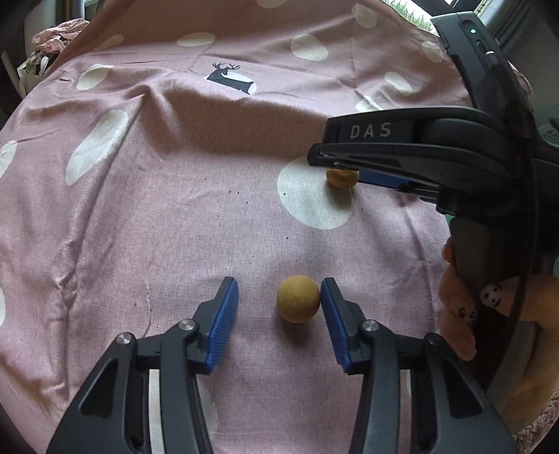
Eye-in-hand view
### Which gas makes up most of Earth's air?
Nitrogen

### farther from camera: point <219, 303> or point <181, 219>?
point <181, 219>

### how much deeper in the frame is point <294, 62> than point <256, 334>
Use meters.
0.154 m

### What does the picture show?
A black gripper with blue-tipped jaws is held over a pink cloth with pale dots, with a small round yellowish-brown object between the jaws and a hand holding a black device marked "DAS" on the right.

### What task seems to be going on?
Picking up a small round object

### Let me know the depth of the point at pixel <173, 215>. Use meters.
0.131 m

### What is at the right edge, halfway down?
It is a person's hand holding a black device.

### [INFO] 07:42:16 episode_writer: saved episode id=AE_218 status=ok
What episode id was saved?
AE_218

